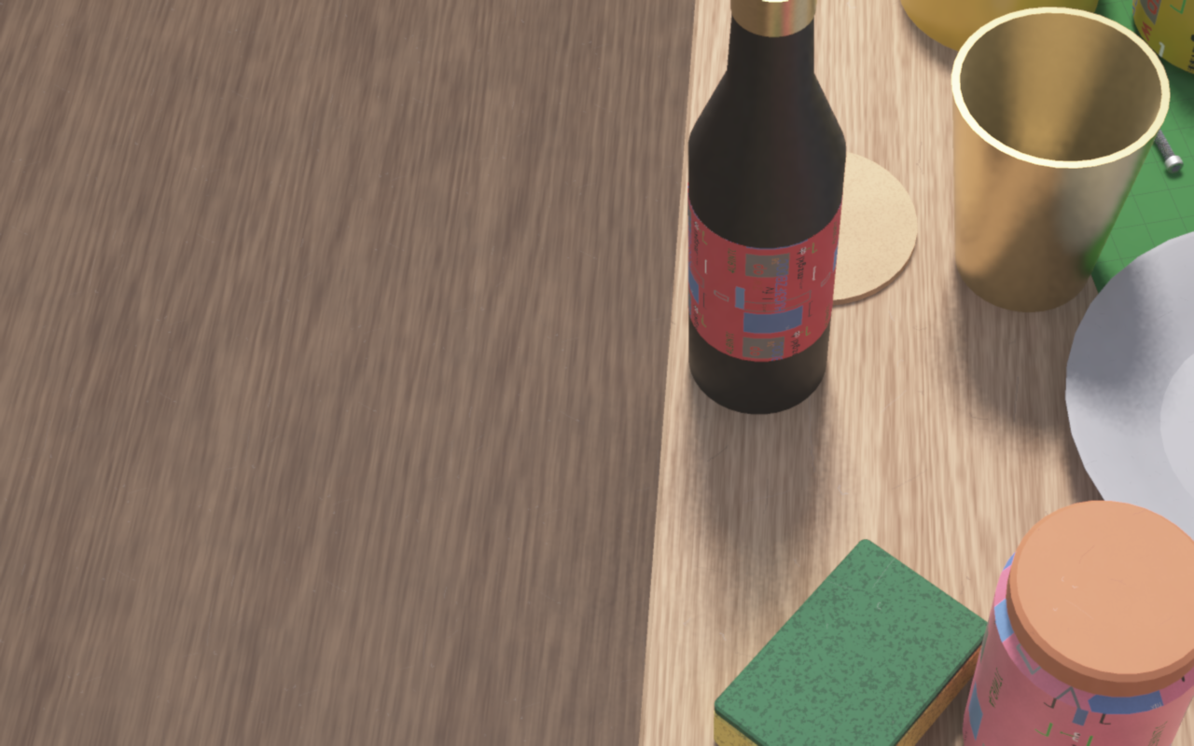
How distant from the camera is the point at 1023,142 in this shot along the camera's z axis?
90.1cm

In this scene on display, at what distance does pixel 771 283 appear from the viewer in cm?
80.0

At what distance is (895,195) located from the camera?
0.936 meters

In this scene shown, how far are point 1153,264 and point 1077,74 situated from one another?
89 millimetres

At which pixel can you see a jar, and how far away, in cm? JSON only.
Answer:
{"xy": [1089, 634], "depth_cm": 67.3}

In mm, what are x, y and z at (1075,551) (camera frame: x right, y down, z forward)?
(160, 60, 691)

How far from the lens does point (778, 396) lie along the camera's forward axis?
86.7cm

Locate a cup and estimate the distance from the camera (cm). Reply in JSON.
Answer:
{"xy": [1054, 114], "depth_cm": 88.7}

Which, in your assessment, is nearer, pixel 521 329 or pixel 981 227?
pixel 981 227

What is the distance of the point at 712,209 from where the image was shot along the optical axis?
77.7 centimetres

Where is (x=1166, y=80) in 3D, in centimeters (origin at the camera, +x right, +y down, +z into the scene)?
(22.7, -11.7, 82.4)

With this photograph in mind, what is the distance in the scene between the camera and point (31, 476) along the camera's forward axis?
1.957 meters

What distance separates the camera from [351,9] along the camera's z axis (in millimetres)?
2288

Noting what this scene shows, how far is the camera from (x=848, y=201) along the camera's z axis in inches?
36.81

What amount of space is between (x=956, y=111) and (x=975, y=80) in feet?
0.127

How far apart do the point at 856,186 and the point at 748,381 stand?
0.133m

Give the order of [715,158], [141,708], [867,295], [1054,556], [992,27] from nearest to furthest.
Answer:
[1054,556] < [715,158] < [992,27] < [867,295] < [141,708]

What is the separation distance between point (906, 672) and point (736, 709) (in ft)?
0.214

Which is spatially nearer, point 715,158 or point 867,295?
point 715,158
